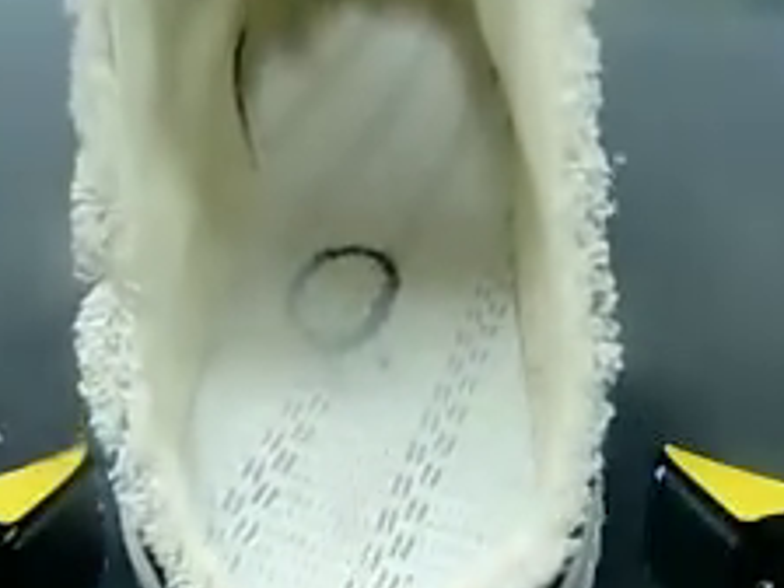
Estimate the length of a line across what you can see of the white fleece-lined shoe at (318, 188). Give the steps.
True span ≈ 7.8 cm
Opposite edges: (75, 204), (603, 171)
Apparent span = √((603 - 75)² + (204 - 171)²) = 529 px
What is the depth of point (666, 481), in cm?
9.9
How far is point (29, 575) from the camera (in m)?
0.08
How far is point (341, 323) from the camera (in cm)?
15.0
